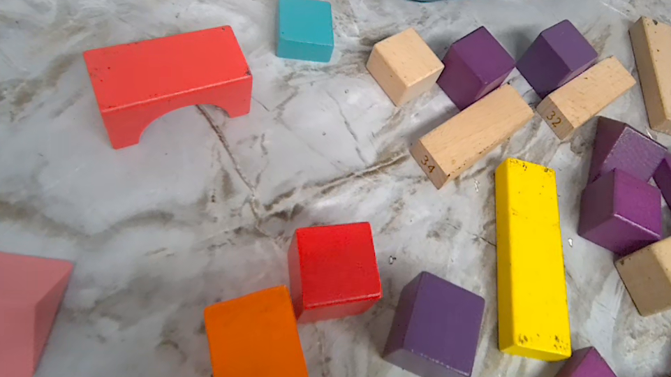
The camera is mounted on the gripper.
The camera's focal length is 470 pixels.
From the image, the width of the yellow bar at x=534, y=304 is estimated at 32 mm.
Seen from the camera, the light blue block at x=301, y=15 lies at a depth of 242 mm.
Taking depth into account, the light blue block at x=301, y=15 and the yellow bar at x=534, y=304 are 173 mm apart.
